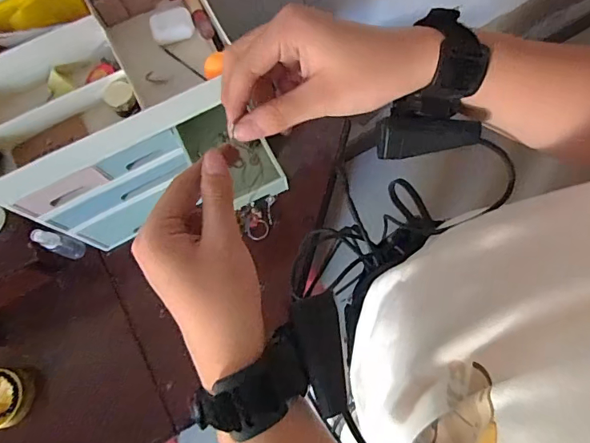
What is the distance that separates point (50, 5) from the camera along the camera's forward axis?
0.53 metres

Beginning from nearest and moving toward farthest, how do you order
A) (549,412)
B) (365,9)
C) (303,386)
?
(549,412) → (303,386) → (365,9)

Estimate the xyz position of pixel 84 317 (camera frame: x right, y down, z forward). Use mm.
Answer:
(-357, 163, 809)

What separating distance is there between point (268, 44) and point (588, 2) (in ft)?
5.18

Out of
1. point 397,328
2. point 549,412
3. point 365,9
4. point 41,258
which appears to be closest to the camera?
point 549,412

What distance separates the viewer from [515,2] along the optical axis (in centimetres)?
114.2

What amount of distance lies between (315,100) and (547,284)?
0.558 feet

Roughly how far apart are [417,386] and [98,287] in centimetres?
63.8

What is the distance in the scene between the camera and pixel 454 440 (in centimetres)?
25.8

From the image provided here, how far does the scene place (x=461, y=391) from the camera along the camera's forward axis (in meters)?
0.29

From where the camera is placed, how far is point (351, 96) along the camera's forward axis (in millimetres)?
276

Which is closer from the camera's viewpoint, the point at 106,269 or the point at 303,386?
the point at 303,386

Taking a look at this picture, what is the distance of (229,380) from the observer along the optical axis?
252 mm

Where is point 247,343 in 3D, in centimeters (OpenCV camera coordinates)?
(-2.6, 6.7, 25.6)

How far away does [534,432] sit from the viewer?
0.19m

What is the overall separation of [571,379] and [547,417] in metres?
0.02

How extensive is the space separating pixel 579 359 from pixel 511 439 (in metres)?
0.05

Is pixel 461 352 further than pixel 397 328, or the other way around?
pixel 397 328

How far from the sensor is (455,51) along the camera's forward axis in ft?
0.88

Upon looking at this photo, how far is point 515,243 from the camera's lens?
0.29 m

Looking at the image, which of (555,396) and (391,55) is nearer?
(555,396)

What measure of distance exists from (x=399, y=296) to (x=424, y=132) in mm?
156

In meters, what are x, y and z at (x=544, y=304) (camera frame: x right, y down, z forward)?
(0.132, 0.044, 0.230)
